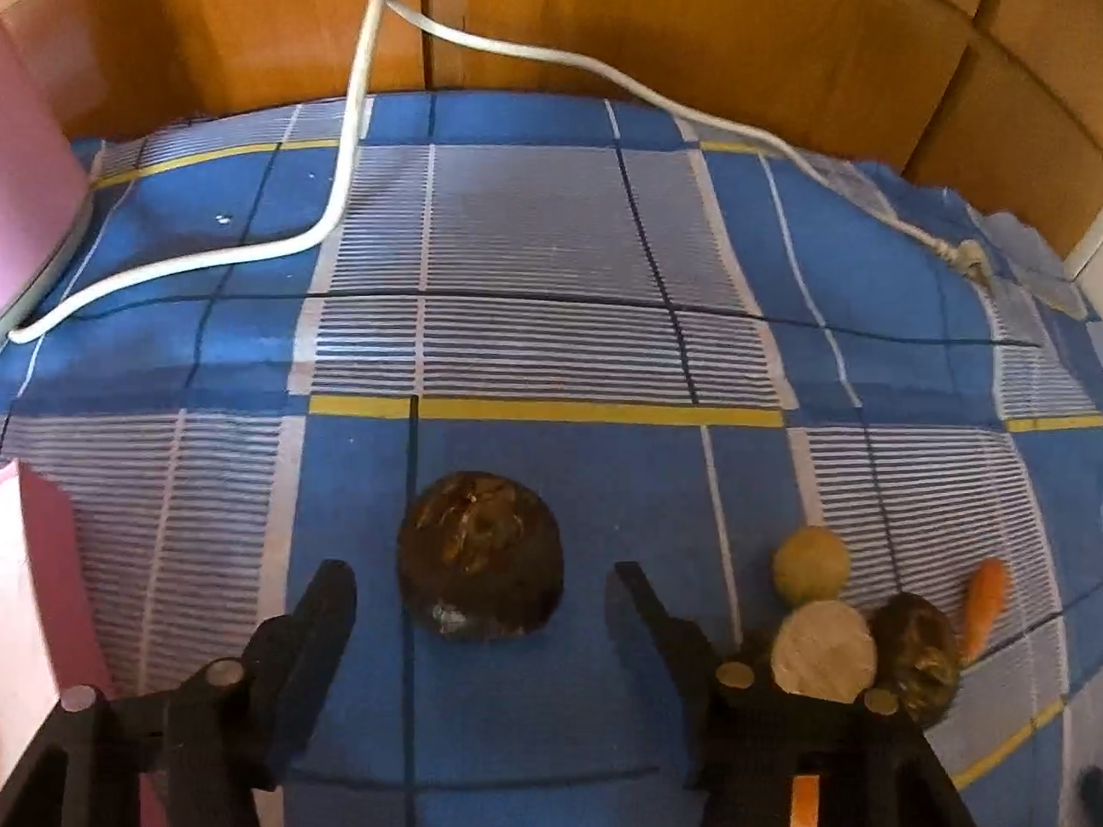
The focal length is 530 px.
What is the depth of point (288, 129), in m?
0.240
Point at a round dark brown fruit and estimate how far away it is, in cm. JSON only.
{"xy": [479, 551], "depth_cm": 12.3}
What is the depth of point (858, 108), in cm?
25.4
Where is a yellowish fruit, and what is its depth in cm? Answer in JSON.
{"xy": [811, 566], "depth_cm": 12.5}
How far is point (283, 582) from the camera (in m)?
0.135
